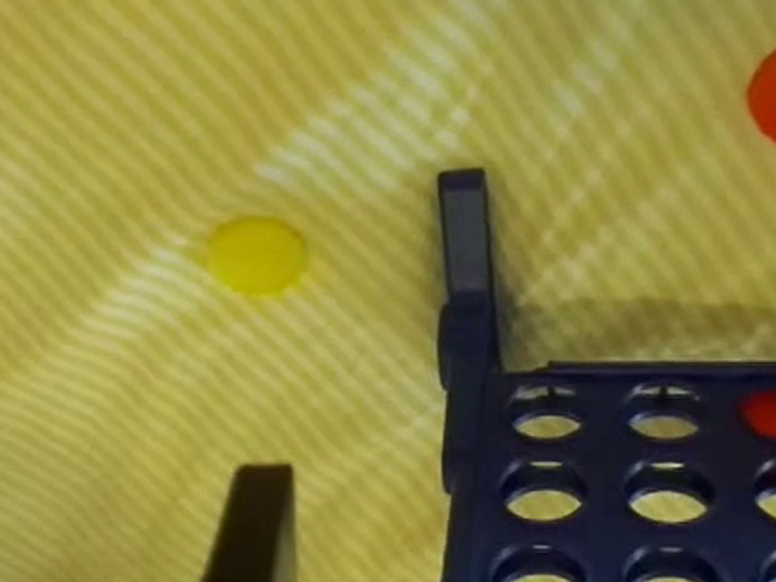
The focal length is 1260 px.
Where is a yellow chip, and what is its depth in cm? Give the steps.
Location: (256, 258)
Edge pixels: (213, 228), (299, 282)
Size in pixels = √((299 − 213)² + (282 − 228)²) = 102 px
Actual size ≈ 3.3 cm
Distance = focal length × actual size ÷ size in pixels = 1260 × 3.3 ÷ 102 = 40.8 cm
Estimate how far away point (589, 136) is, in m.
0.372
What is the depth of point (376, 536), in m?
0.487
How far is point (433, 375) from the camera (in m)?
0.435
